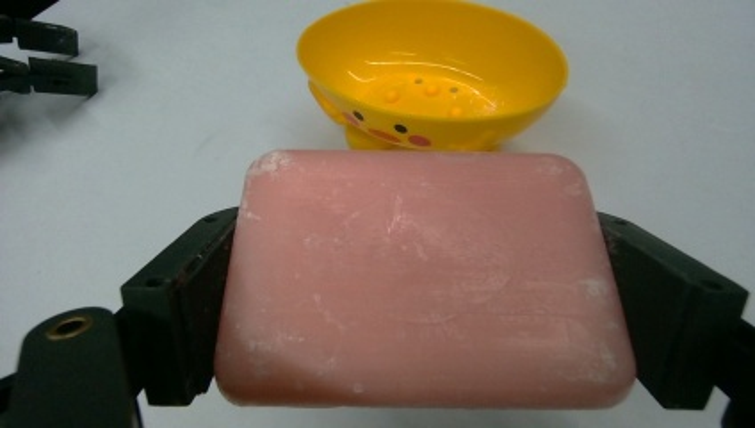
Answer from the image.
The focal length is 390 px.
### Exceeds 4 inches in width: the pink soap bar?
No

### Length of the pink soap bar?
around 2.9 inches

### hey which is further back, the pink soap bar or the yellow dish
The yellow dish is further.

